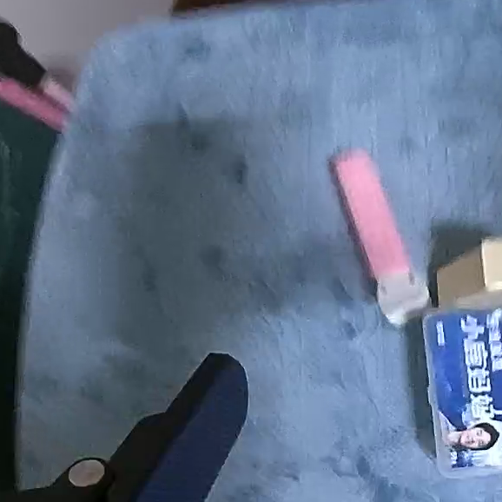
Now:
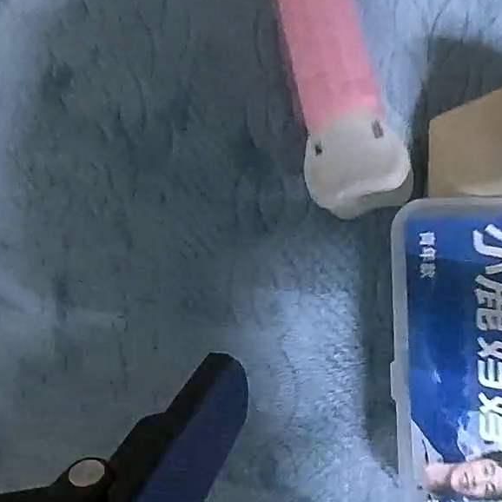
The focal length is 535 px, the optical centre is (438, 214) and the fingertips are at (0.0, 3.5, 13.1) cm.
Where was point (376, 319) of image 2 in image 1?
[418, 371]
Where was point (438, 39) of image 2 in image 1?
[436, 228]
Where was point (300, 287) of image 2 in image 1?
[376, 360]
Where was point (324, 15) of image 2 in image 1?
[376, 221]
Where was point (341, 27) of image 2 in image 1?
[386, 227]
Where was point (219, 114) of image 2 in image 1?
[321, 272]
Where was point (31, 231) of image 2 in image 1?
[204, 345]
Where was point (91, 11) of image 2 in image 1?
[229, 213]
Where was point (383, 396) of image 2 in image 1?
[425, 414]
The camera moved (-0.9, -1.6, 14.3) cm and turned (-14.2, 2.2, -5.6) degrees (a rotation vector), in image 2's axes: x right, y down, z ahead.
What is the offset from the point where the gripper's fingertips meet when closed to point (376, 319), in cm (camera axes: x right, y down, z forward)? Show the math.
In image 1: (418, 371)
Lens distortion: too large to triangulate
Depth by eye ≈ 14.8 cm
Right of the camera = (x - centre x) * depth / focal length = (376 - 438) * 14.8 / 535 = -1.7 cm
Down from the camera = (y - centre y) * depth / focal length = (319 - 214) * 14.8 / 535 = 2.9 cm
From the fingertips = (right, down, depth) - fingertips = (-1.7, 2.9, 14.8) - (0.0, 3.5, 13.1) = (-1.7, -0.6, 1.7) cm
Would closing now pinch that exact spot? no
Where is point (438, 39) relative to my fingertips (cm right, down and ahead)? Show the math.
In image 1: (436, 228)
Lens distortion: too large to triangulate
Depth by eye ≈ 15.8 cm
Right of the camera ≈ 0.0 cm
Down from the camera ≈ -5.4 cm
From the fingertips = (right, down, depth) - fingertips = (0.0, -5.4, 15.8) - (0.0, 3.5, 13.1) = (0.0, -8.9, 2.7) cm
Would closing now pinch that exact spot? no
